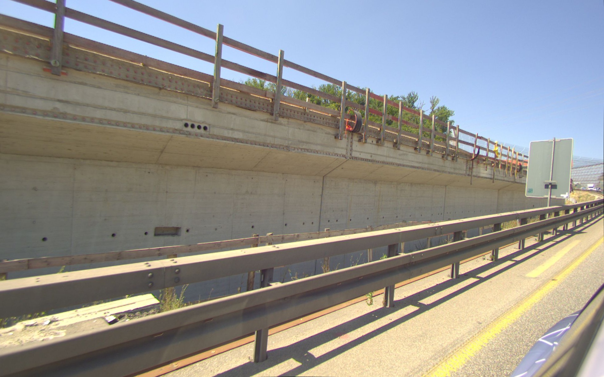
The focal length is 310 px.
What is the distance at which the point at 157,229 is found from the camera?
7.32 m

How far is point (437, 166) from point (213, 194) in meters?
10.5

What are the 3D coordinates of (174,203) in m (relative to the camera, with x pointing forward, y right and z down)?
(7.33, -2.90, 0.42)

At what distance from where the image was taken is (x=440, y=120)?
13819 millimetres

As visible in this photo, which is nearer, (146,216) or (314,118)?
(146,216)

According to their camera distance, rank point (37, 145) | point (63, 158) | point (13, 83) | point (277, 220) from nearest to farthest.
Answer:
point (13, 83)
point (37, 145)
point (63, 158)
point (277, 220)

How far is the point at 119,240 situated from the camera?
21.5 ft

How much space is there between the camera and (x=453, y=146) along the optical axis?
15.5m

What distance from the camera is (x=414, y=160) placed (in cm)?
1262

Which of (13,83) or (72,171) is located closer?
(13,83)

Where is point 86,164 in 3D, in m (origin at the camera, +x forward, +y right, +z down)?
(6.14, -4.15, -0.38)

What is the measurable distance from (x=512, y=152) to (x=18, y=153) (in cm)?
2503

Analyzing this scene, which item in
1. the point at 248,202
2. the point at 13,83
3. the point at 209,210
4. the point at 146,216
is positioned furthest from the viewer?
the point at 248,202

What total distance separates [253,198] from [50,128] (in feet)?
15.6

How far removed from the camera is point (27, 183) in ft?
18.3

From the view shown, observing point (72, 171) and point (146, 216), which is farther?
point (146, 216)

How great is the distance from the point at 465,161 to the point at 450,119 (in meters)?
2.89

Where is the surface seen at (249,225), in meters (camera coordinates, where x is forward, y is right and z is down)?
(8.71, -1.35, 1.10)

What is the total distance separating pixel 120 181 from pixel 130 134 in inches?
48.3

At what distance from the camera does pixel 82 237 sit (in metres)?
6.15

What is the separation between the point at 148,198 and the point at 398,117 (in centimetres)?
880

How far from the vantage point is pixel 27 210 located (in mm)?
5583

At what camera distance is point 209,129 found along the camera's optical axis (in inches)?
266
